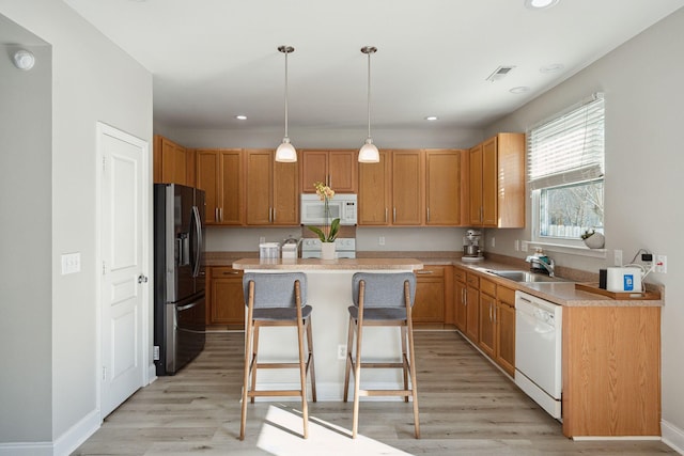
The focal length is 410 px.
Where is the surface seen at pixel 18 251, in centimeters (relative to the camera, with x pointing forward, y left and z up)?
(229, 180, -13)

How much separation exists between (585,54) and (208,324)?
4792mm

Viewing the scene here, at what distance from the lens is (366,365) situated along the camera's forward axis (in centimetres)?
291

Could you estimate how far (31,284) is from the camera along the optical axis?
2.29 meters

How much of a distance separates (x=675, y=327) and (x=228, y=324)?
4.42 m

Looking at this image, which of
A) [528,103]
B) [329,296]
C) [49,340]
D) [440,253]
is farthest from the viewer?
[440,253]

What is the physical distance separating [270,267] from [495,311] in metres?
2.18

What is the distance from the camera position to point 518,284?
10.6 ft

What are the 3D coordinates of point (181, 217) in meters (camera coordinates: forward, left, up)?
(3.77, 1.47, 0.10)

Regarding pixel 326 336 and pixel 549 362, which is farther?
pixel 326 336

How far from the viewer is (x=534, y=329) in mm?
2934

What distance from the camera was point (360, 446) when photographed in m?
2.49

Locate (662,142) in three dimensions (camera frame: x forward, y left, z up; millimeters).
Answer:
(2600, -2021, 540)

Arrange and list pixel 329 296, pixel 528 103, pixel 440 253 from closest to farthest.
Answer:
1. pixel 329 296
2. pixel 528 103
3. pixel 440 253

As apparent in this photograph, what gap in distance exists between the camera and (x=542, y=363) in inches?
111

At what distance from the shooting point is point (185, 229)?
385 centimetres

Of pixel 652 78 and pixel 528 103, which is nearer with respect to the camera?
pixel 652 78

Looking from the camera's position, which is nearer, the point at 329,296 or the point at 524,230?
the point at 329,296

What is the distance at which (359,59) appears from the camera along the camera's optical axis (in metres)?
3.26

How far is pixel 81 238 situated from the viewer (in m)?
2.59

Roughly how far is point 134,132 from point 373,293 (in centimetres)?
229

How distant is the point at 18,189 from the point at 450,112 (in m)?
4.14

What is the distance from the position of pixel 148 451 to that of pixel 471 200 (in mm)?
4378
